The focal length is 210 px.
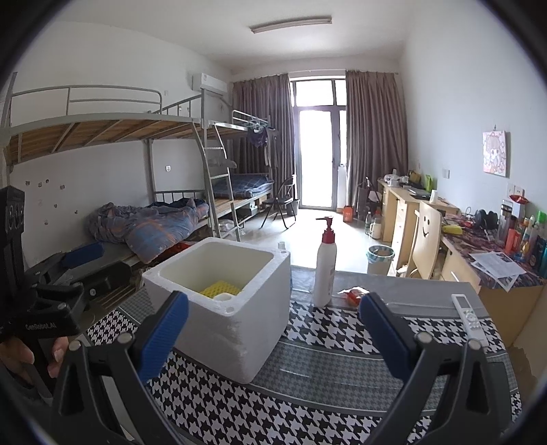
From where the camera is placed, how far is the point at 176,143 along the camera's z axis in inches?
106.38

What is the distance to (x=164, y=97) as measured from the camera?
2255 millimetres

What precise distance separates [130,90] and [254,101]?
8.149 ft

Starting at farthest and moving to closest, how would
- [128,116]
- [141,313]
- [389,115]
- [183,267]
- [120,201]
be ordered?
[389,115]
[120,201]
[128,116]
[141,313]
[183,267]

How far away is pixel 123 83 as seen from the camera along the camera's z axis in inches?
62.30

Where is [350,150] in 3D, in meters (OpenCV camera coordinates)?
(1.341, -1.461, 3.309)

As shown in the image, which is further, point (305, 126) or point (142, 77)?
point (305, 126)

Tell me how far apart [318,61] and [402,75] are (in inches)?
62.45

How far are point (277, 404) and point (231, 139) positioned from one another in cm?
435.7

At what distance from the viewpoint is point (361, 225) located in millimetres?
3176

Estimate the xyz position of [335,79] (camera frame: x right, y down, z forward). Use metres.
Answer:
(1.180, -2.916, 3.079)

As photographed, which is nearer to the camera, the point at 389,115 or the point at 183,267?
the point at 183,267

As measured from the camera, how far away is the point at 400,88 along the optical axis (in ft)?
8.40

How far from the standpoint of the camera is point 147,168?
7.552 ft

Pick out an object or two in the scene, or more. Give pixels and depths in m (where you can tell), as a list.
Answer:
- table (342, 377): 0.265 m
- small packet (354, 295): 0.434 m
- foam box (226, 301): 0.225 m
- pump bottle (325, 270): 0.406 m
- remote (467, 317)

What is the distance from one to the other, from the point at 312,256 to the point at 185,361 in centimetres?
205.6

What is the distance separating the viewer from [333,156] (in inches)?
143.45

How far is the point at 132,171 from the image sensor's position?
207.7 centimetres
